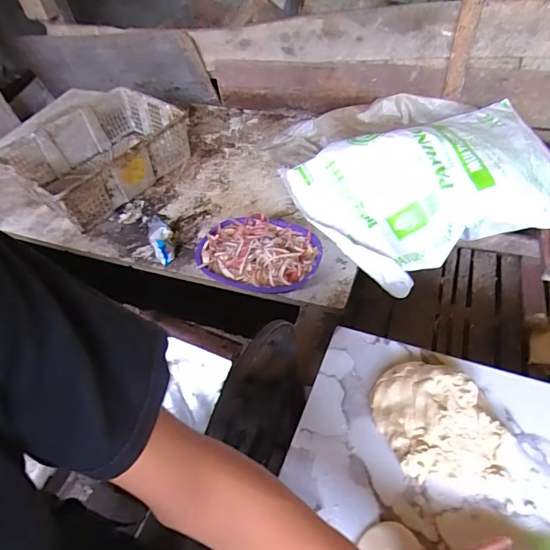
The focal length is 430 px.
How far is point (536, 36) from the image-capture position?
1.180m

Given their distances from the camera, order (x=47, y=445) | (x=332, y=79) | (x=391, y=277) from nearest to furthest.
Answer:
1. (x=47, y=445)
2. (x=391, y=277)
3. (x=332, y=79)

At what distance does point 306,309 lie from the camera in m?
1.011

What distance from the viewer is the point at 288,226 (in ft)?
3.463

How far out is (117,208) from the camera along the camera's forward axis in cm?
126.0

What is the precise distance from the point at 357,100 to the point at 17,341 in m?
1.406

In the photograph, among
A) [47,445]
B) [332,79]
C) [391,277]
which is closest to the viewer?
[47,445]

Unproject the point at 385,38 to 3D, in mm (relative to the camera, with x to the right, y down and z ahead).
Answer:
(353, -758, 1286)

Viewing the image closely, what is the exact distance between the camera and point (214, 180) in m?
1.324

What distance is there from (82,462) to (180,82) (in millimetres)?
1542

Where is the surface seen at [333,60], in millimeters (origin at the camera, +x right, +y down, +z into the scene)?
(199, -730, 1382)

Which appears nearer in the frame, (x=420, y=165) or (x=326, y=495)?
(x=326, y=495)

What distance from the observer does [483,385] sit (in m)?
0.610

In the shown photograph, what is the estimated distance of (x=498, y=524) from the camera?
0.511m

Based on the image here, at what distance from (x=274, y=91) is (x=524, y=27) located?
0.842m

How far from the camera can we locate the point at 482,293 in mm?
1147

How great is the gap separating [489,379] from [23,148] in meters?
1.394

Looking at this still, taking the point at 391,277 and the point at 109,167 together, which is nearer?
the point at 391,277

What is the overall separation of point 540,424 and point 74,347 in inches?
22.98

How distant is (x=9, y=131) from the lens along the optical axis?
5.160 ft

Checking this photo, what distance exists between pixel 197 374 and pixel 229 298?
439 millimetres

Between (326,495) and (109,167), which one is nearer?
(326,495)

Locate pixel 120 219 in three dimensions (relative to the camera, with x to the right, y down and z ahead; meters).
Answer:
(-0.438, -0.163, 1.249)
